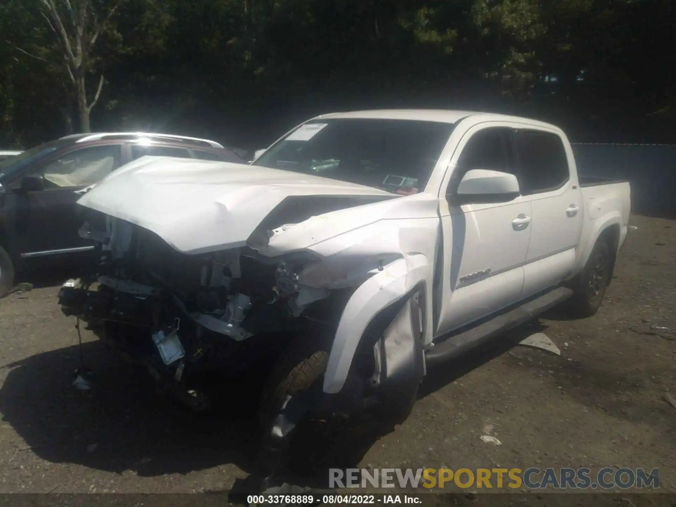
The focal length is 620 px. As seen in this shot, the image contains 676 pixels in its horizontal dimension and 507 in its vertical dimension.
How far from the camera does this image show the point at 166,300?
347 centimetres

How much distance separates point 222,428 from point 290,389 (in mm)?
894

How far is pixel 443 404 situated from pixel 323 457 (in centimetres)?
125

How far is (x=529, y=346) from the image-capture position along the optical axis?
5.53 meters

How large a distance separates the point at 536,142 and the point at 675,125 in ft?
53.1

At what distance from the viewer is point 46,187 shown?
662 centimetres

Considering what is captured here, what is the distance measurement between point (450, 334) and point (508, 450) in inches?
36.0

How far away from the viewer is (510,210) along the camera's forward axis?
14.9ft

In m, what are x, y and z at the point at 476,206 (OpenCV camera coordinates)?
(0.94, -0.32, 4.21)

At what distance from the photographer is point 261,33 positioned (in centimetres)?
1927

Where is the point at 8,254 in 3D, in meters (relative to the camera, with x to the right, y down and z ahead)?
(-3.36, 0.01, 6.32)

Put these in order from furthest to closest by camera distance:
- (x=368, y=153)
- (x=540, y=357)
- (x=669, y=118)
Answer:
(x=669, y=118), (x=540, y=357), (x=368, y=153)

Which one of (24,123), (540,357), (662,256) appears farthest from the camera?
(24,123)

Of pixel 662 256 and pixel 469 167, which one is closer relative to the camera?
pixel 469 167

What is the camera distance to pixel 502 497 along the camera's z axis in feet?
11.1

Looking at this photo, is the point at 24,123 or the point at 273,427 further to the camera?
the point at 24,123

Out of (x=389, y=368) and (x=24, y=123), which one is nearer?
(x=389, y=368)

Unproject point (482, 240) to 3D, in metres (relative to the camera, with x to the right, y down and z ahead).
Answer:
(0.99, -0.09, 4.23)

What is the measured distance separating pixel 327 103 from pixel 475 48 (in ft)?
14.6

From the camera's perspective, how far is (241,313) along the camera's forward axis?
128 inches

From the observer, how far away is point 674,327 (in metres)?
6.10

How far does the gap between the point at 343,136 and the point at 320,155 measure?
23 centimetres

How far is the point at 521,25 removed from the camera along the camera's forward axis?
16141 millimetres
